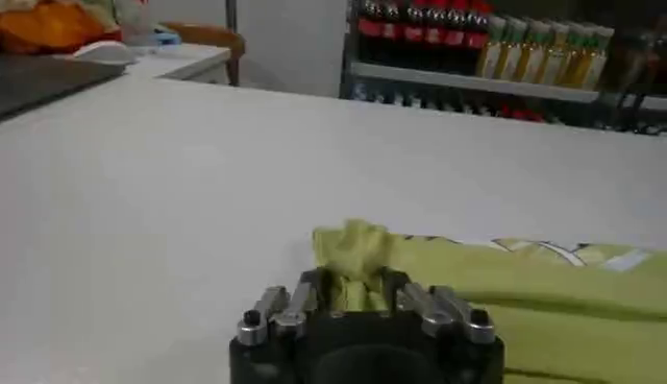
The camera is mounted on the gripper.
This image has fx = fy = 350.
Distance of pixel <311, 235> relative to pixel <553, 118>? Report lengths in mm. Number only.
1480
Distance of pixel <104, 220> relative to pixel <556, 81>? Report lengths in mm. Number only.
1430
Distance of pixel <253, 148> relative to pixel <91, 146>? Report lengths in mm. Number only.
172
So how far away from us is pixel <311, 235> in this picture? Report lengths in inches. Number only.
10.7
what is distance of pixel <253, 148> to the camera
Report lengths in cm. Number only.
40.0
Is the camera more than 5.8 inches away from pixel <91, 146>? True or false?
true
